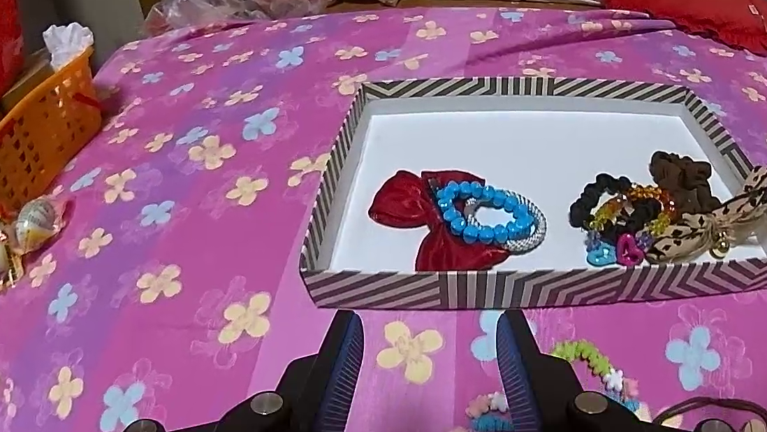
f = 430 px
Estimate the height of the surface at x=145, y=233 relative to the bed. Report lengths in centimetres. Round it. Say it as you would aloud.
Zero centimetres

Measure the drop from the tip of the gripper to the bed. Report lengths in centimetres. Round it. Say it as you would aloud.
Nine centimetres

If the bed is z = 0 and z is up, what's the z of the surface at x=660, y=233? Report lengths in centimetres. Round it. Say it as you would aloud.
Two centimetres

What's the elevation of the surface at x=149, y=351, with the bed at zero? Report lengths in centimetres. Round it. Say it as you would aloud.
Zero centimetres

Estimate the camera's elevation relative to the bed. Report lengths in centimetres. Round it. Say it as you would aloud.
Twenty-one centimetres

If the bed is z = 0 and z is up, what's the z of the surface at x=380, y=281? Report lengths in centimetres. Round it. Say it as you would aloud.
Three centimetres

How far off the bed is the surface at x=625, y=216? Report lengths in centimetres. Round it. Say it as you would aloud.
Two centimetres

